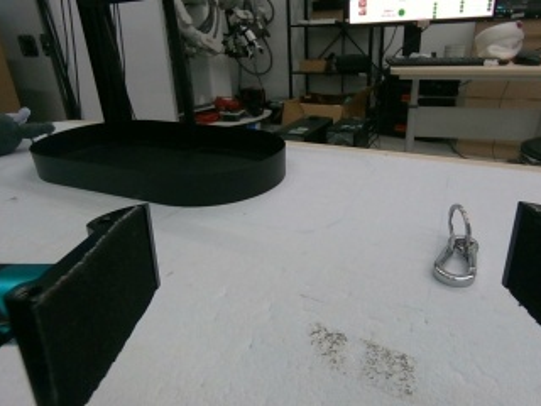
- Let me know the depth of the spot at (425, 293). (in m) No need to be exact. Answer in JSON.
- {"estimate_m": 0.20}
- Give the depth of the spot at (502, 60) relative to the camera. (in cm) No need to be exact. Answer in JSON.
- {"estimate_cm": 132}
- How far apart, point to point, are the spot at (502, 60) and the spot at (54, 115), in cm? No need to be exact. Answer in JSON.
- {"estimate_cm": 221}
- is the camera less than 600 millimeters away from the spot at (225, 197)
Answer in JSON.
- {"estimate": true}
